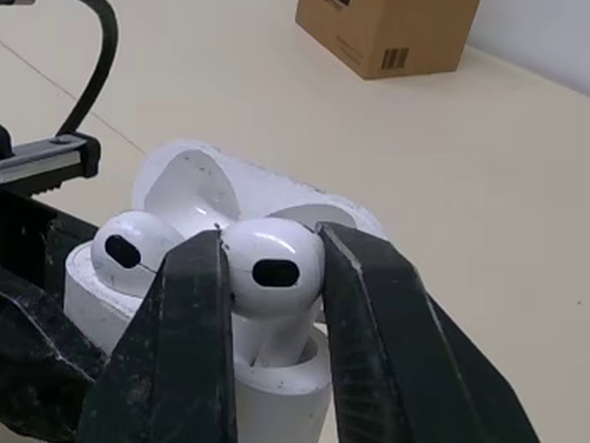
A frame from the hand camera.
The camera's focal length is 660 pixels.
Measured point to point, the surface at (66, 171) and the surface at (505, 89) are 49.7 cm apart.
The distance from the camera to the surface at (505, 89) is 59.6 cm.
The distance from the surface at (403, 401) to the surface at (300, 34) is 58.8 cm.
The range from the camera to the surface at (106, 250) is 10.6 cm.
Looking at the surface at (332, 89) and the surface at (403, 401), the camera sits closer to the surface at (403, 401).
